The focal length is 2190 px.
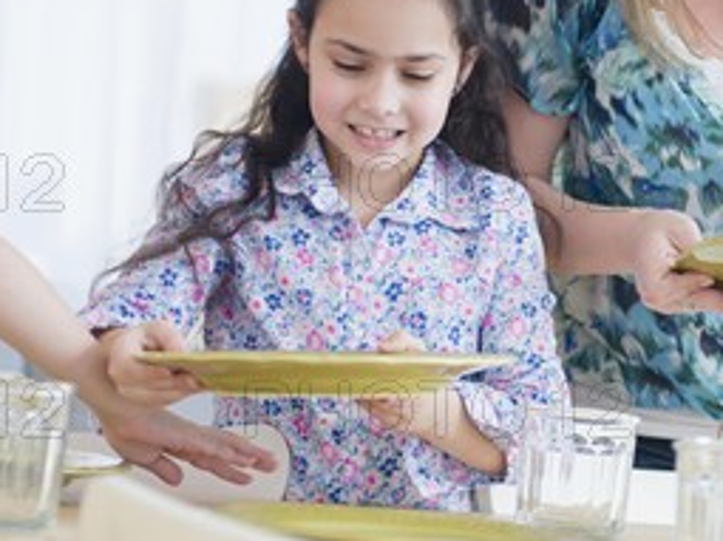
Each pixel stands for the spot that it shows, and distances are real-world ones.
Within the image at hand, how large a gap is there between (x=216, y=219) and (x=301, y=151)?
0.11 meters

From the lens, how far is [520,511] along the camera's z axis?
1661 mm

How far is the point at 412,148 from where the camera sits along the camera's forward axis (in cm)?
200

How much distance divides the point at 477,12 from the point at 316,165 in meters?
0.22

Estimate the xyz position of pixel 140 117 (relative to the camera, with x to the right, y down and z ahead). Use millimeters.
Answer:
(-680, -473, 6808)

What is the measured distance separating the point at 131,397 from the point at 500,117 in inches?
23.7

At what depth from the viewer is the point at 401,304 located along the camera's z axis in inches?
80.1

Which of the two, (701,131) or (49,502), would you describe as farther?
(701,131)

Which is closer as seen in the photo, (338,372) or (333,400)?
(338,372)

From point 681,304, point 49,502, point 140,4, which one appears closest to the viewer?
point 49,502

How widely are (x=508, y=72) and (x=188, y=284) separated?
0.41m

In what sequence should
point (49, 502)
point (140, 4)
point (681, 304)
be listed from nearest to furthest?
1. point (49, 502)
2. point (681, 304)
3. point (140, 4)

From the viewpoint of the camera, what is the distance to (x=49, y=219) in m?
6.73

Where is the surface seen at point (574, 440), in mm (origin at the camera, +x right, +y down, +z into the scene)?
(160, 128, 1636)

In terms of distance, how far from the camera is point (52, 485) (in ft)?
5.04

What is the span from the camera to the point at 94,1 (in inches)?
268

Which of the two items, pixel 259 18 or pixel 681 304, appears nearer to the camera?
pixel 681 304

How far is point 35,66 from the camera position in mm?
6756

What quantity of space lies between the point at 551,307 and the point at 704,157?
22 centimetres

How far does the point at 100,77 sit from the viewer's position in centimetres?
679

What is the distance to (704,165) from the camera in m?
2.12

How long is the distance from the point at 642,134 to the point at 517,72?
0.14 m

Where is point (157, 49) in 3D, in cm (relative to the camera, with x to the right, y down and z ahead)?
(-63, -68, 683)
